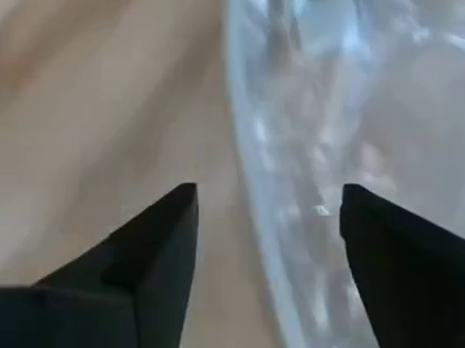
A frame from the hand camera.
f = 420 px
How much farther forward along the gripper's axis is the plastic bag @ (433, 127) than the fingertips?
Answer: 36 mm
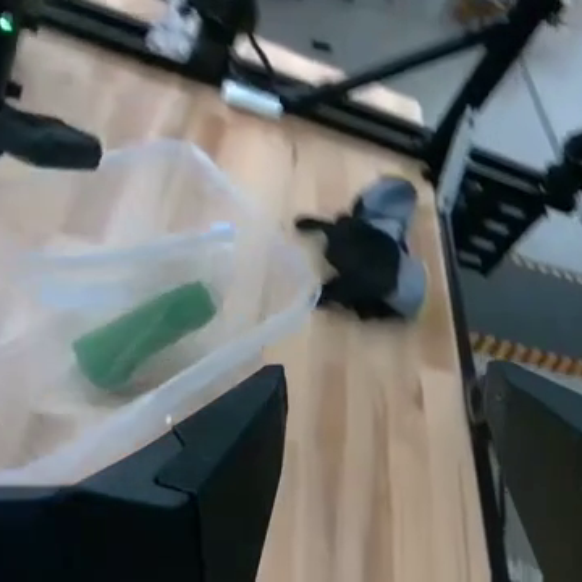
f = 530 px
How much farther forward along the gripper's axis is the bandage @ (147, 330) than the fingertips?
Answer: 309 mm
